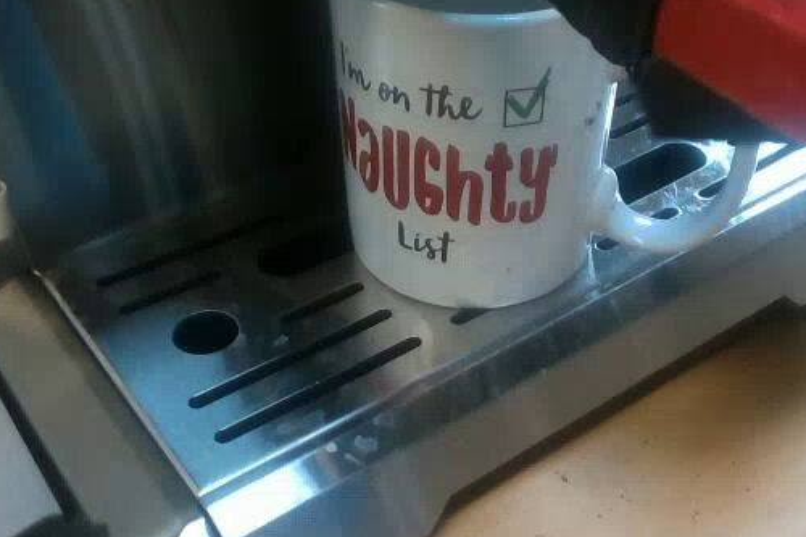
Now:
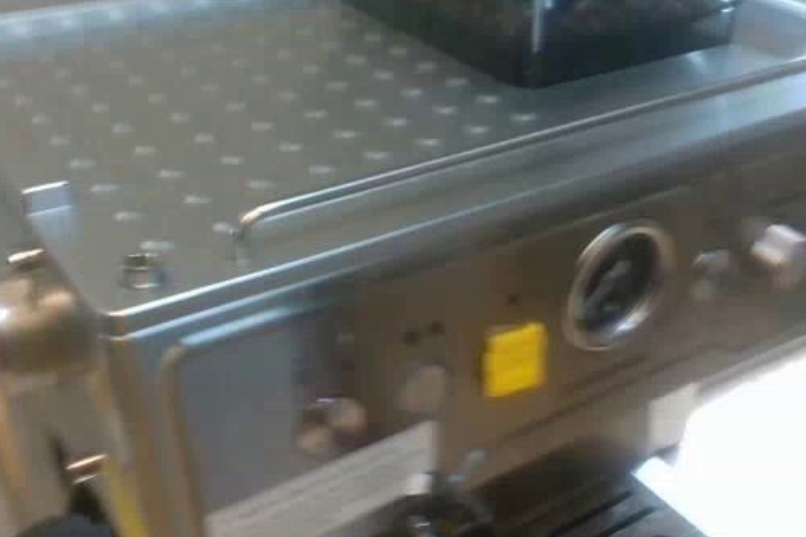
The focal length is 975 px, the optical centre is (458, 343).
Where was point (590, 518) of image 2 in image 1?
hidden
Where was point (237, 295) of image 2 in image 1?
out of view
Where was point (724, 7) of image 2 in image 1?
out of view
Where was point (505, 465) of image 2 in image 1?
out of view
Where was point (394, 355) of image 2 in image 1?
out of view
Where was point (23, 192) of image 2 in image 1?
out of view
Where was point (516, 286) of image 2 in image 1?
out of view
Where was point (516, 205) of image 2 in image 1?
out of view
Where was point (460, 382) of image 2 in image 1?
out of view
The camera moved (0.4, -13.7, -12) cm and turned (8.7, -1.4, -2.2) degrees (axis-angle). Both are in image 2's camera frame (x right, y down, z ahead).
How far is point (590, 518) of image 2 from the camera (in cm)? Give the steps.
Match in image 1: hidden, so can't triangulate
Depth by eye ≈ 52.6 cm
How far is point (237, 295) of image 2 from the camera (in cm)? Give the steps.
Match in image 1: out of view, so can't triangulate
Depth by eye ≈ 21.8 cm
